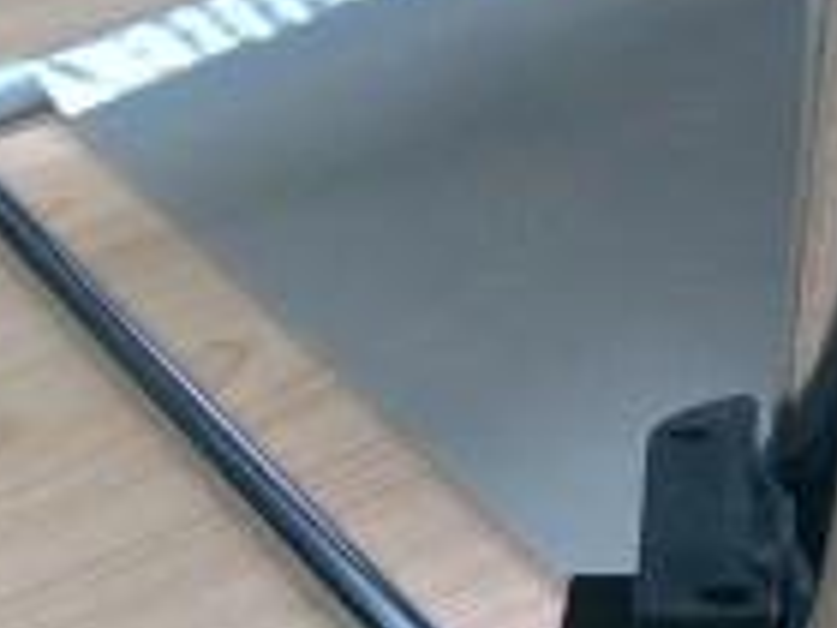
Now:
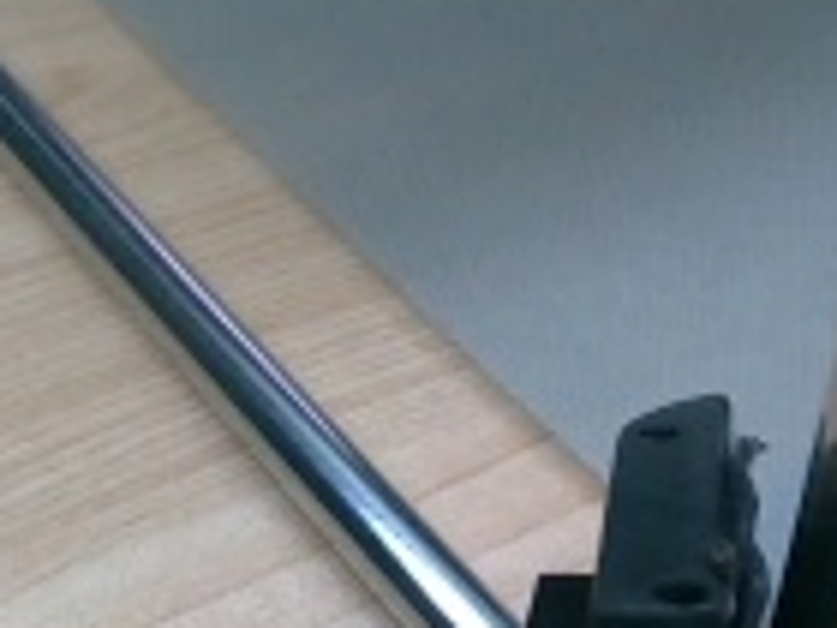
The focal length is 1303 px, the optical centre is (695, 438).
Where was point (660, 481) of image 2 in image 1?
on the gripper
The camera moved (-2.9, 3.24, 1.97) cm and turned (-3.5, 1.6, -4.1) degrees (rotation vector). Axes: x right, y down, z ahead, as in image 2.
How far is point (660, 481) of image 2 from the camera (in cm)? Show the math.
Match in image 1: it moves with the camera, so can't triangulate
Estimated depth ≈ 9.3 cm
